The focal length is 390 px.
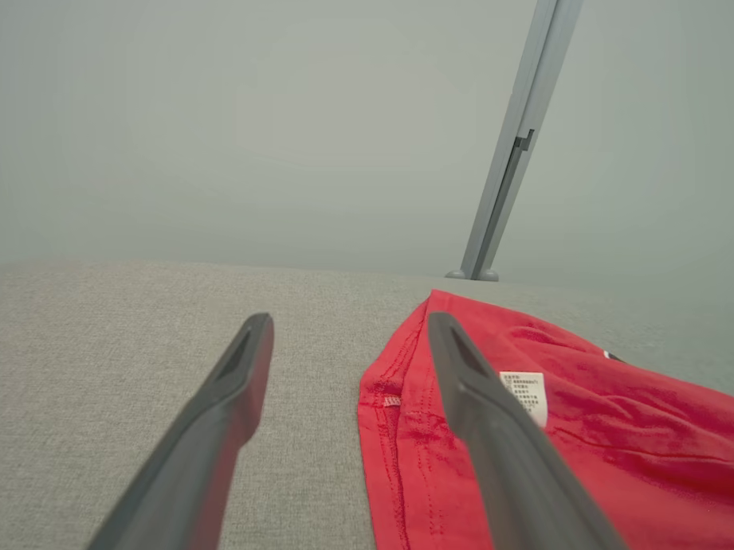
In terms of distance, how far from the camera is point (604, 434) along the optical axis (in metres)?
0.224

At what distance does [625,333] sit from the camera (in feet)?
1.219

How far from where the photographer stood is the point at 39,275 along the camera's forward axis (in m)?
0.344

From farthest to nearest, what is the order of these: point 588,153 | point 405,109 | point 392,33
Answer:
point 588,153, point 405,109, point 392,33

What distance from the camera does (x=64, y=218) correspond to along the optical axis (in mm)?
624

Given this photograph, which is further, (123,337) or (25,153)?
(25,153)

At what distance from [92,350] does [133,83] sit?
0.460 m

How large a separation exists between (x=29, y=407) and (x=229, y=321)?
0.134m

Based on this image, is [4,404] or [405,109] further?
[405,109]

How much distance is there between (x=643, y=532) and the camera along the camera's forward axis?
175 mm

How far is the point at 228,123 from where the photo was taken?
59.3 cm

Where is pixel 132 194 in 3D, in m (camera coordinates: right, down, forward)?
(-0.375, -0.129, 0.620)

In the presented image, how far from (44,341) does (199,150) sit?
0.420 meters

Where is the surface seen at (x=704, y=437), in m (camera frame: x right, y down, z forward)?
(0.181, 0.087, 0.201)

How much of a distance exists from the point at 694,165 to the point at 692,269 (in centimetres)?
23.6

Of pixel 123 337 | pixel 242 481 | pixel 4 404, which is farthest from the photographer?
pixel 123 337

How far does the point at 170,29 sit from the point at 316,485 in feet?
1.978

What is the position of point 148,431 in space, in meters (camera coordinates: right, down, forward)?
(-0.120, 0.086, 0.205)

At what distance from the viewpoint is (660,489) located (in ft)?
0.654

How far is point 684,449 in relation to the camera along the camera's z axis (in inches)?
7.97

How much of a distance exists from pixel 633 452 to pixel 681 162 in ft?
2.325

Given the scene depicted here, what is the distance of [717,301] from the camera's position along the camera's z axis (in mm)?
863

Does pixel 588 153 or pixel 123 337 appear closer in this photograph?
pixel 123 337
